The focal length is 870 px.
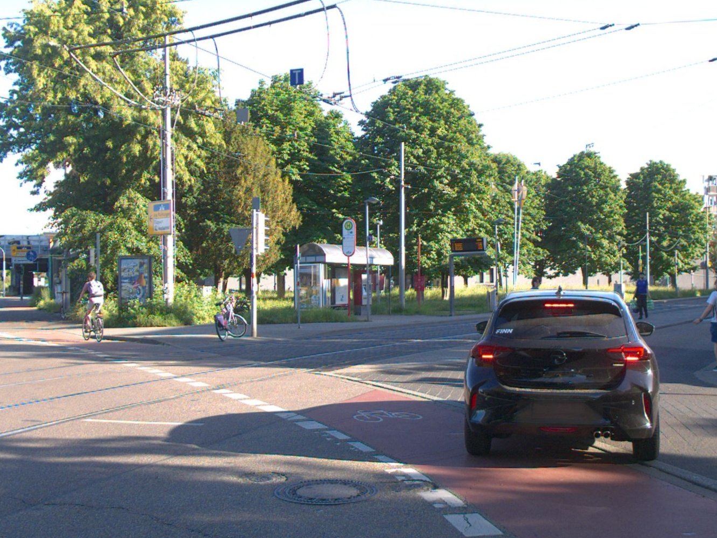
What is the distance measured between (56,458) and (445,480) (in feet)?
11.7

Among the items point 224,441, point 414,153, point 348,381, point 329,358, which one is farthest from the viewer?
point 414,153

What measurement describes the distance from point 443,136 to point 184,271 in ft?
65.1

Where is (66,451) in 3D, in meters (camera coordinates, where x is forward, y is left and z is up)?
(8.20, 2.73, -1.63)

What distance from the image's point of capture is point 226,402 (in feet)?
37.8

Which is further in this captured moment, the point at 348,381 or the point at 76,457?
the point at 348,381

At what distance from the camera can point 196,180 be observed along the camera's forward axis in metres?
40.6

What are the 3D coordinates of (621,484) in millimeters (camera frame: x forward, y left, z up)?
(6847, -2082, -1630)

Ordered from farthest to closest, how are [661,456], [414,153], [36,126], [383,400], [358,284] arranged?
1. [414,153]
2. [358,284]
3. [36,126]
4. [383,400]
5. [661,456]

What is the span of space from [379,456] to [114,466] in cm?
230

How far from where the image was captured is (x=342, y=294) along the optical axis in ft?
130

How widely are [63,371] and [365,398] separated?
22.5ft

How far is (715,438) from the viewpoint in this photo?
866 cm

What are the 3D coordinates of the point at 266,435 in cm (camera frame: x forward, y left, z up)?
(899, 94, -163)

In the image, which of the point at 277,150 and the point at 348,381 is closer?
the point at 348,381

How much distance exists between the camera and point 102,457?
7.89m

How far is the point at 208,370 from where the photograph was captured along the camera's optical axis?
51.7 feet

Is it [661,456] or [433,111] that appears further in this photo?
[433,111]

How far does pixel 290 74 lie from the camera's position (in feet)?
54.7

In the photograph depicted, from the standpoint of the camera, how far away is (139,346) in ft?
70.6

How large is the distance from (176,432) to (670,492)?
5083 mm

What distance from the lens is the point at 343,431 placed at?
926 cm

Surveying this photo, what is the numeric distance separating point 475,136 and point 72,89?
25.7m
